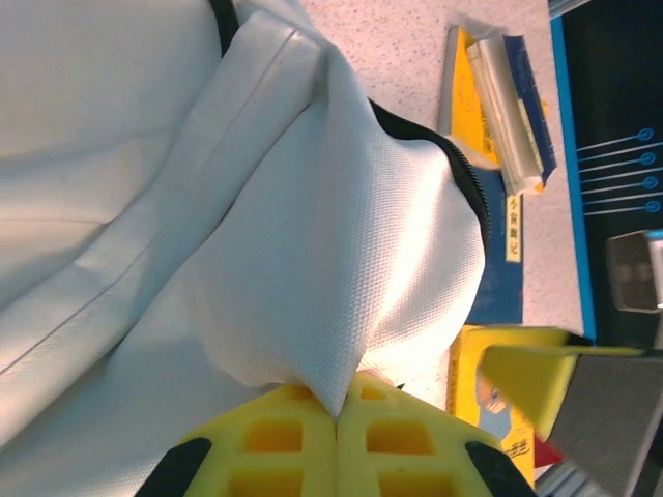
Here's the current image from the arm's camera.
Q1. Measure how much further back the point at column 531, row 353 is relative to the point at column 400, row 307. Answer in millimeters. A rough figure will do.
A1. 71 mm farther.

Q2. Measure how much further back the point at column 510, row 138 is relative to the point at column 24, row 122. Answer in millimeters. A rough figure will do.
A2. 265 mm farther.

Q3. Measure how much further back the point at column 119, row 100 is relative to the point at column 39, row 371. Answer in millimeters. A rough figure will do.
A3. 57 mm farther.

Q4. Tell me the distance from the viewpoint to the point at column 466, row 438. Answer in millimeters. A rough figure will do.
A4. The point at column 466, row 438 sits about 63 mm away.

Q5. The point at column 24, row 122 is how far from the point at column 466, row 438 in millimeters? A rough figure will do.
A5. About 254 mm apart.

